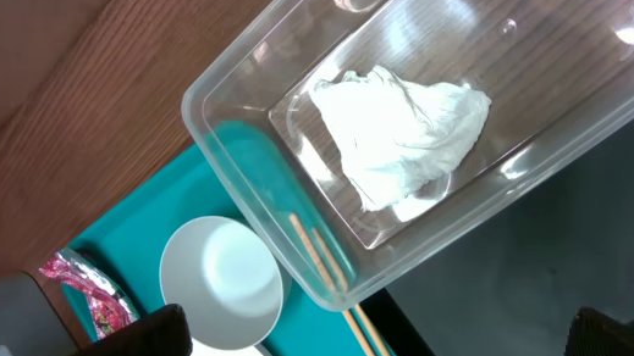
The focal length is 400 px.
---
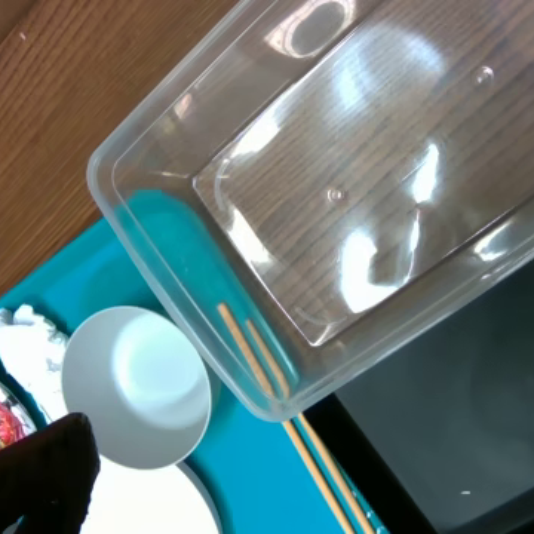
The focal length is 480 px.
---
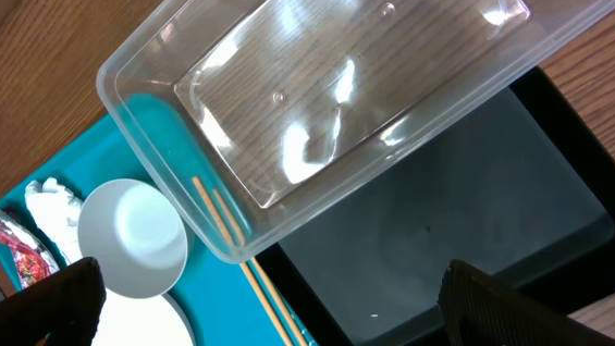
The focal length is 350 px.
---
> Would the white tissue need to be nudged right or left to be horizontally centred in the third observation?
Right
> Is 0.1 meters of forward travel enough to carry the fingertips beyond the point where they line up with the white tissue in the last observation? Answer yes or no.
No
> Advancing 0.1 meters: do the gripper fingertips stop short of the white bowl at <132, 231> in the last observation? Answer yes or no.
Yes
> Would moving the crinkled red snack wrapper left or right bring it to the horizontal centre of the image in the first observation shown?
Right
